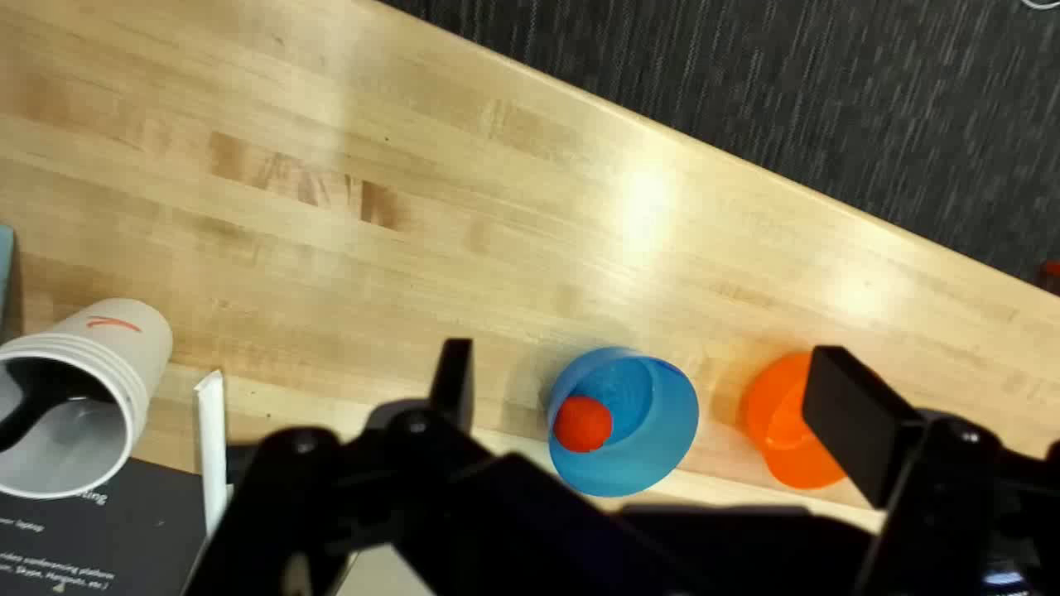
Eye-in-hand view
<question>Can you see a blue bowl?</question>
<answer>yep</answer>
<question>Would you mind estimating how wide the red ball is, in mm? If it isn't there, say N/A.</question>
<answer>I'd estimate 42 millimeters.</answer>
